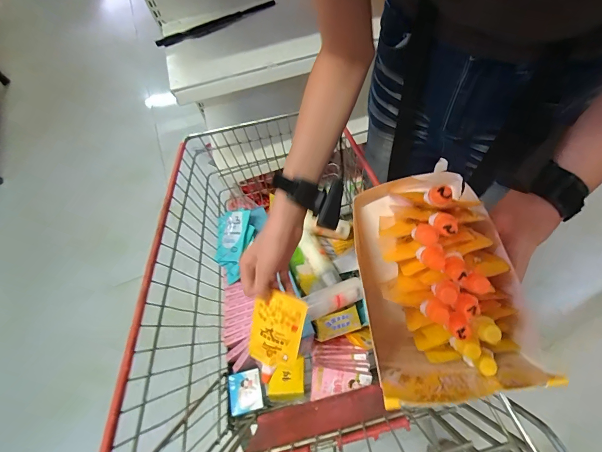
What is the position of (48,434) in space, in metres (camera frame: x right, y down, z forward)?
(-1.086, 0.900, 1.710)

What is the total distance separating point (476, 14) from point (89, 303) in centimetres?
204.0

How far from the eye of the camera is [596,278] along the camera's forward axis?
3.872 ft

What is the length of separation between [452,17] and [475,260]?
0.265 m

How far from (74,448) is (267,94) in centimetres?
180.8

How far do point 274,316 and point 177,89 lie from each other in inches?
22.08

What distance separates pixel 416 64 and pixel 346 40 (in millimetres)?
108

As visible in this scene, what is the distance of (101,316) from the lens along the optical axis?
1.897 metres

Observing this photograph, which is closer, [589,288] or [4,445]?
[589,288]

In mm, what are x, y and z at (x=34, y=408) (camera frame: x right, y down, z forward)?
(-1115, 767, 1663)

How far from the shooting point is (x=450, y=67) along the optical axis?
0.399 m

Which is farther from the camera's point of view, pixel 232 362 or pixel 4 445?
pixel 4 445

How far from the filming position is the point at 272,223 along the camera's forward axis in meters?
0.444

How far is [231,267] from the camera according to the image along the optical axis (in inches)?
30.30

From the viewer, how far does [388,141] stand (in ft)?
1.824

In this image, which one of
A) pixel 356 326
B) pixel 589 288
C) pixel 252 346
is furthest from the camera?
pixel 589 288

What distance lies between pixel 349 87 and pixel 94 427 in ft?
6.866

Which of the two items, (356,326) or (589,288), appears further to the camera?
(589,288)

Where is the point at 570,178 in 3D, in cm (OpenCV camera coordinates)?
(26.4, -4.6, 30.2)

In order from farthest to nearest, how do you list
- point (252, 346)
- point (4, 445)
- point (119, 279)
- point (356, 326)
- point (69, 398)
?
point (119, 279) > point (69, 398) > point (4, 445) > point (356, 326) > point (252, 346)

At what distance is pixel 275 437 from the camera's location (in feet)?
1.784

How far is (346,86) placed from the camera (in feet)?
1.400

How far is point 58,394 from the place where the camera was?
5.711 feet
